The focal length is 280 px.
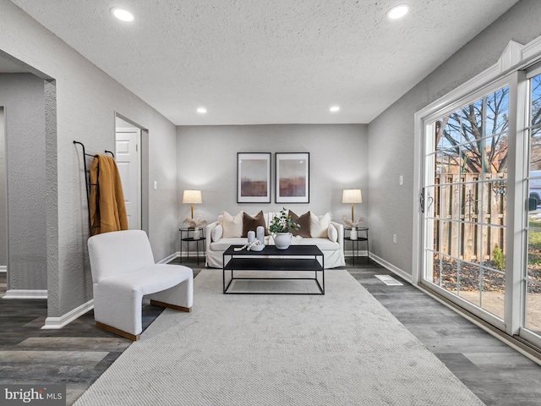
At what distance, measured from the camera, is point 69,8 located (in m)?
1.96

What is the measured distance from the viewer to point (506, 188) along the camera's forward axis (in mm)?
2092

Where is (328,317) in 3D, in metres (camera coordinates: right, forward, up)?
(0.52, 2.46, -1.03)

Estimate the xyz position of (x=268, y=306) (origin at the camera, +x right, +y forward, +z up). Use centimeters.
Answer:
(-2, 273, -103)

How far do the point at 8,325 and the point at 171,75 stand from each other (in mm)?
2780

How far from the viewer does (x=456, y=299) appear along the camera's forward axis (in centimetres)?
267

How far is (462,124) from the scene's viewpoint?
267 centimetres

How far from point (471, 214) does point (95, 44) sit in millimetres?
3710

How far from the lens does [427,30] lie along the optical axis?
2217mm

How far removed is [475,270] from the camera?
2.47m

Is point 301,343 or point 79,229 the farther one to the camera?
point 79,229

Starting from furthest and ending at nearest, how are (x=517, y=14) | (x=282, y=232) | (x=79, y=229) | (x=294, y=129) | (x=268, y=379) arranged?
1. (x=294, y=129)
2. (x=282, y=232)
3. (x=79, y=229)
4. (x=517, y=14)
5. (x=268, y=379)

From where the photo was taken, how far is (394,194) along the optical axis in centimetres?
399

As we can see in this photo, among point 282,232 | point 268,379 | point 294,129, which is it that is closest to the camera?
point 268,379

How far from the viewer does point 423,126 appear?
10.7 feet

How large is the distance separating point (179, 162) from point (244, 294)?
3.12 m

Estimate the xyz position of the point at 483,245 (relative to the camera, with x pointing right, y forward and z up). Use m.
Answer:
(1.84, 2.38, -0.37)

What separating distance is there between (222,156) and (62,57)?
2956 mm

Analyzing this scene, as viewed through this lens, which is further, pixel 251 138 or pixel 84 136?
pixel 251 138

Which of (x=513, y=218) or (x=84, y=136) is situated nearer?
(x=513, y=218)

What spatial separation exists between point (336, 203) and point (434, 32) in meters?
3.19

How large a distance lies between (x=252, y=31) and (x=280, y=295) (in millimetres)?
2563

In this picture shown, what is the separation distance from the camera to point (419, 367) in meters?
1.71
